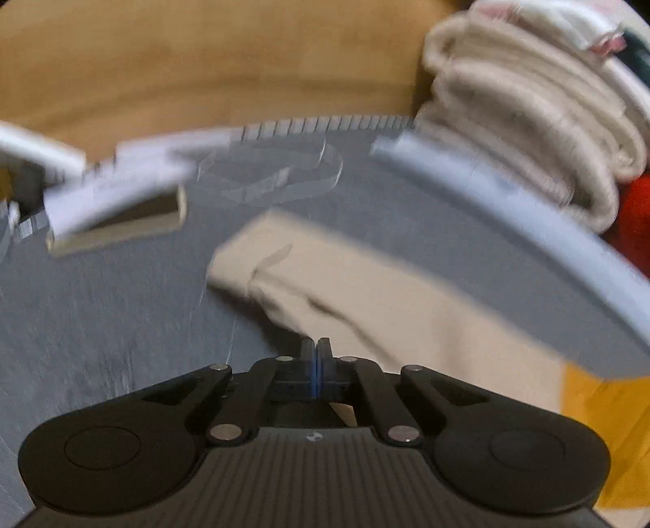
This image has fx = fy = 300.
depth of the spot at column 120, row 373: 18.0 centimeters
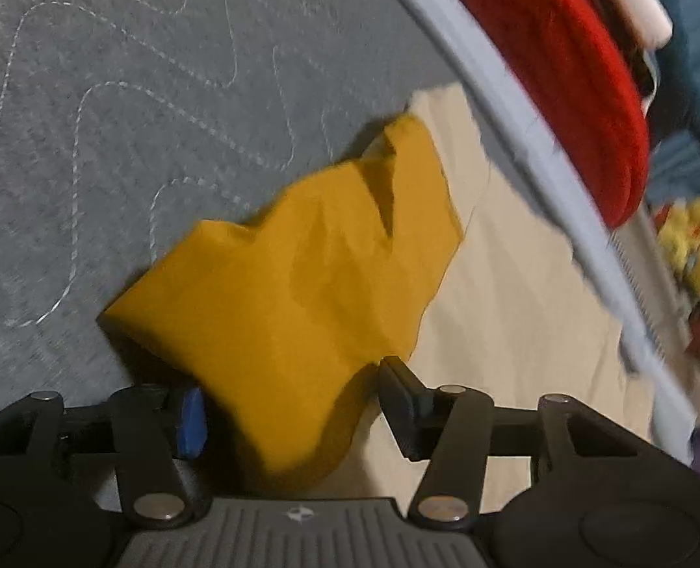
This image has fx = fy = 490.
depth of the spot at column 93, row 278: 15.3 centimeters
